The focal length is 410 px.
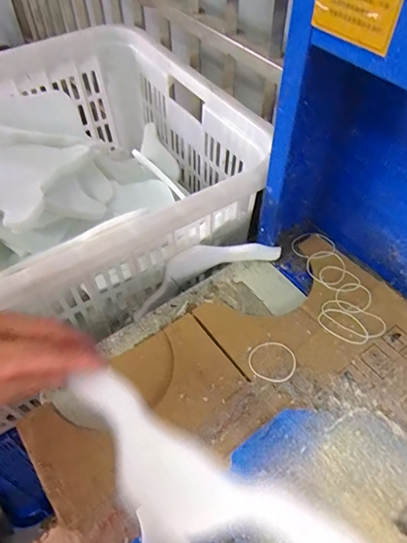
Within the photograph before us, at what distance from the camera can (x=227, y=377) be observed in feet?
1.607

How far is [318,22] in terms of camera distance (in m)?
0.356

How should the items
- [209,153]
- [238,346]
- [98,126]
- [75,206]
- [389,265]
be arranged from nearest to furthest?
[238,346]
[389,265]
[75,206]
[209,153]
[98,126]

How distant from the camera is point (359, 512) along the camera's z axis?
1.285 ft

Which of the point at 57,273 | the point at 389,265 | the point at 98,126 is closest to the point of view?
the point at 57,273

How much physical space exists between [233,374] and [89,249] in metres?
0.226

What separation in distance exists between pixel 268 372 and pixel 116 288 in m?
0.244

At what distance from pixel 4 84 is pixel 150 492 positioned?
81.9 centimetres

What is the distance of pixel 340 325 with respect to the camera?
532 mm

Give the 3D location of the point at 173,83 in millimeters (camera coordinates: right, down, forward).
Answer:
(-59, -368, 795)

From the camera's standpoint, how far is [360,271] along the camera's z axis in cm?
58.9

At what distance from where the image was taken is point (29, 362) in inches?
10.71

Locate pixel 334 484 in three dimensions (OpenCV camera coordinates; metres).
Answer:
(0.132, 0.215, 0.409)

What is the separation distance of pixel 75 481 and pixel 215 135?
1.832ft

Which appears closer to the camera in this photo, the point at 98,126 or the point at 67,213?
the point at 67,213

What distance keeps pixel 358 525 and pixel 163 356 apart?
0.881 ft

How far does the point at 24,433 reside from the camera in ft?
1.442

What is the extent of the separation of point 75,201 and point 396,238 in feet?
1.538

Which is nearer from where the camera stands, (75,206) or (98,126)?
(75,206)

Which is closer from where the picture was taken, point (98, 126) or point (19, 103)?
point (19, 103)

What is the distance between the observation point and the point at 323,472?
417 mm

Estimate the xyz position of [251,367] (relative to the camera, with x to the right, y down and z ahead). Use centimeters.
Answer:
(5.8, 11.7, 49.6)

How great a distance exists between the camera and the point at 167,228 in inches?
20.02
